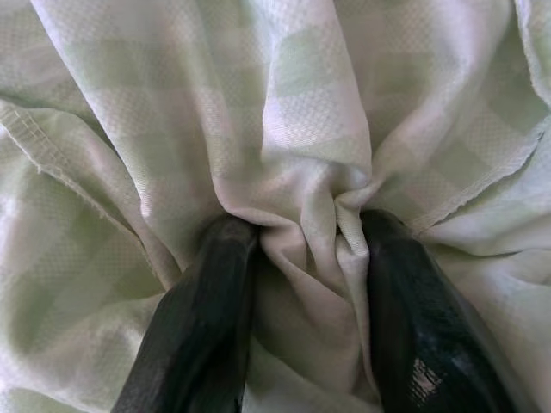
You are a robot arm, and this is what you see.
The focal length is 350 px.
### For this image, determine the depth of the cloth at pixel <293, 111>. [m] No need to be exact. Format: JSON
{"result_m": 0.07}

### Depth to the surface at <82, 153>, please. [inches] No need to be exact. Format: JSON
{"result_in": 3}

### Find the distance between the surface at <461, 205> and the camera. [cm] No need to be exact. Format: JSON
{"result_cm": 9}

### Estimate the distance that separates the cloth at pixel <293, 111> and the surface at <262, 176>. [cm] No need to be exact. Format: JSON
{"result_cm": 2}

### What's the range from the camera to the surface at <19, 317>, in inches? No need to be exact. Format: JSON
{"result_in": 3}

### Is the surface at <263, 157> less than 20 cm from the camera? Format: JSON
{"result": true}

